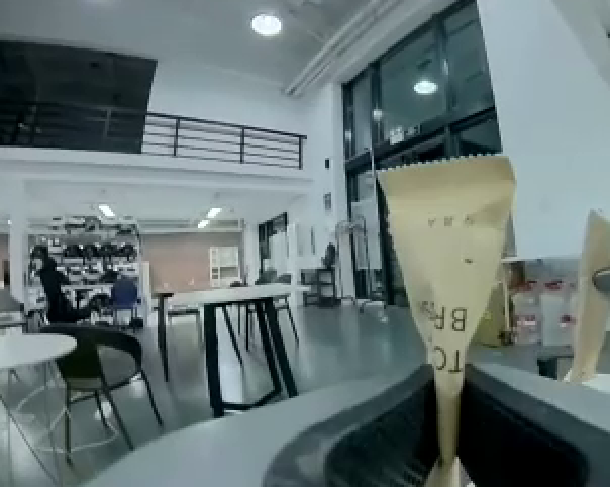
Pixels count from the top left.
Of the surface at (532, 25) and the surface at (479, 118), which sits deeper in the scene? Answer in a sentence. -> The surface at (479, 118) is further away.
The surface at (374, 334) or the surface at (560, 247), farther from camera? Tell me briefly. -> The surface at (374, 334), by depth.
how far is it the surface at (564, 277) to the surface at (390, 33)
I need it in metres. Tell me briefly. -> Around 4.66 m, point to point.
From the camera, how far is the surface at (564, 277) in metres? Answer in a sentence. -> That's 1.89 m.
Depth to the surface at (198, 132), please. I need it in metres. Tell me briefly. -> Depth: 6.21 m.
